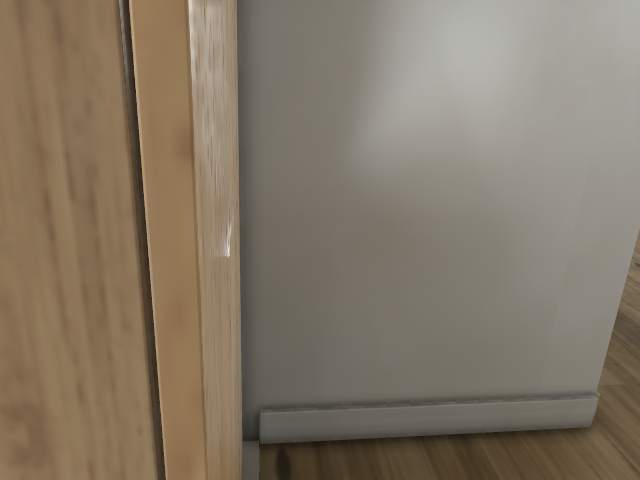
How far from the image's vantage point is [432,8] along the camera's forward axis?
2.433ft

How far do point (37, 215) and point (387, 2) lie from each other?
659 millimetres

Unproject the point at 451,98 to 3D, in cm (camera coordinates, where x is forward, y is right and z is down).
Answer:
(78.9, 19.7, -21.2)

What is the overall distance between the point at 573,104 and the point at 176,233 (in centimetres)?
78.8

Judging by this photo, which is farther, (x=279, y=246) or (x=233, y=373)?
(x=279, y=246)

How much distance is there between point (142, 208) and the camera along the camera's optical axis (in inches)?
8.11

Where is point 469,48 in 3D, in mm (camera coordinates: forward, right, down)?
(767, 218, -279)

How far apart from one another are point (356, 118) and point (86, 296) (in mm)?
630

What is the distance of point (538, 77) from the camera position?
31.25 inches

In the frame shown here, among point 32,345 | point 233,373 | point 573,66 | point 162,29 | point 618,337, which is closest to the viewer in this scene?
point 162,29

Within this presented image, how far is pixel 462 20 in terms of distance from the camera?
2.468 feet

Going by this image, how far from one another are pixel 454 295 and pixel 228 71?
60.0 centimetres

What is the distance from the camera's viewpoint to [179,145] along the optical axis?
188 millimetres

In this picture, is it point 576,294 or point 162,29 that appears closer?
point 162,29

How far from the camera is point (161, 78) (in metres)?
0.179

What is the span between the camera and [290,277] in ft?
2.822

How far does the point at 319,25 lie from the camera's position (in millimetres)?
732

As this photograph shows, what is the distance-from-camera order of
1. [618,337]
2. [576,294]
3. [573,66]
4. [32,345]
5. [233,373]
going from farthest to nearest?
[618,337] > [576,294] > [573,66] > [233,373] > [32,345]

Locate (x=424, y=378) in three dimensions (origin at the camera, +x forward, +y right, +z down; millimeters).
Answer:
(962, 191, 253)

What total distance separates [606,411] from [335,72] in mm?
887

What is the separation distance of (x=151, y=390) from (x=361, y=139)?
24.62 inches

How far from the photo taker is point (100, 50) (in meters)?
0.174
